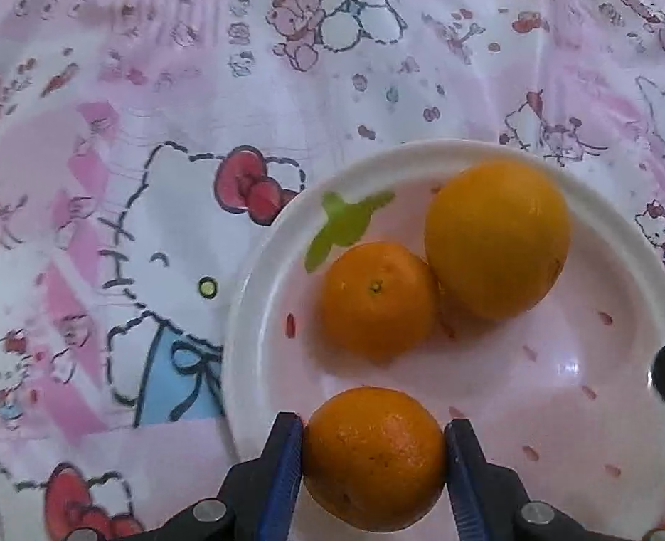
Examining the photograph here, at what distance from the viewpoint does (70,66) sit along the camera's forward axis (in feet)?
0.718

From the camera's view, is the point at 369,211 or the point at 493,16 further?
the point at 493,16

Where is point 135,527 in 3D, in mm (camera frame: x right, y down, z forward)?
(-72, 87, 124)

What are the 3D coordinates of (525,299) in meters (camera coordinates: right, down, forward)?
(0.071, 0.010, 0.151)

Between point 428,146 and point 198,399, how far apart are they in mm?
143

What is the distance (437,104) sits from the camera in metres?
0.213

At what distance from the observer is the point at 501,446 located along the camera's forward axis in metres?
0.158

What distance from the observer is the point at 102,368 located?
0.144 meters

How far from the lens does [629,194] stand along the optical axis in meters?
0.202

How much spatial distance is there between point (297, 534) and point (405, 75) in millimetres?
216

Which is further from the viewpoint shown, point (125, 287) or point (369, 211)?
point (369, 211)

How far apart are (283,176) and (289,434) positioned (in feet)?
0.426

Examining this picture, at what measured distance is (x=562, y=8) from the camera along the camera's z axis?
0.896 ft

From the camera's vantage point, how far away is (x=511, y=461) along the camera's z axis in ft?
0.509

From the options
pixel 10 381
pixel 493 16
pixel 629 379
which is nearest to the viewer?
pixel 10 381

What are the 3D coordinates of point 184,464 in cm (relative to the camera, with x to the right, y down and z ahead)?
(-5.3, 6.6, 13.6)

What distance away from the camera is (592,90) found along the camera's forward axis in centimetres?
23.9

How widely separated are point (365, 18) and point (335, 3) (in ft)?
0.085

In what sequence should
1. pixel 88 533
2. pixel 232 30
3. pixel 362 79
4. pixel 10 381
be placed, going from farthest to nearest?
pixel 232 30 > pixel 362 79 > pixel 10 381 > pixel 88 533

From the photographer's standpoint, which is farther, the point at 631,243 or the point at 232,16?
the point at 232,16

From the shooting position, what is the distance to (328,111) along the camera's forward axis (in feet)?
0.707

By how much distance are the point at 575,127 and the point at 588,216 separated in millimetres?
79
